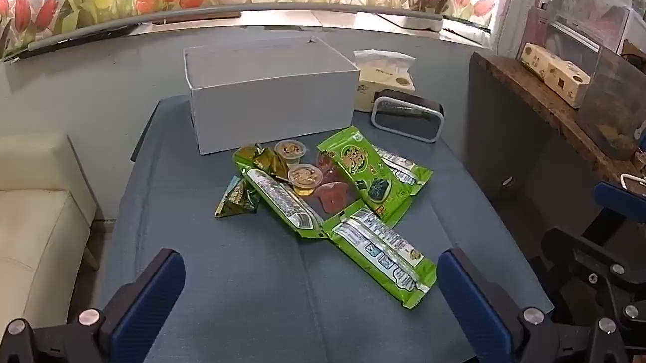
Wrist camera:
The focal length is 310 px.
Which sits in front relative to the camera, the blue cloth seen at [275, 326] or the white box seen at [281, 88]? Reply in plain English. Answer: Of the blue cloth seen at [275, 326] and the white box seen at [281, 88], the lower depth value goes to the blue cloth.
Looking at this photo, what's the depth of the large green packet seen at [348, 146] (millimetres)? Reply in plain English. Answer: The large green packet seen at [348, 146] is at a depth of 432 millimetres.
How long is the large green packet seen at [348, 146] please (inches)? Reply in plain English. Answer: Based on the photo, the length of the large green packet seen at [348, 146] is estimated at 5.9 inches.
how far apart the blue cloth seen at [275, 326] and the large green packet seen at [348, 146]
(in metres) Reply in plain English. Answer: The direct distance between the blue cloth seen at [275, 326] and the large green packet seen at [348, 146] works out to 0.258 metres.
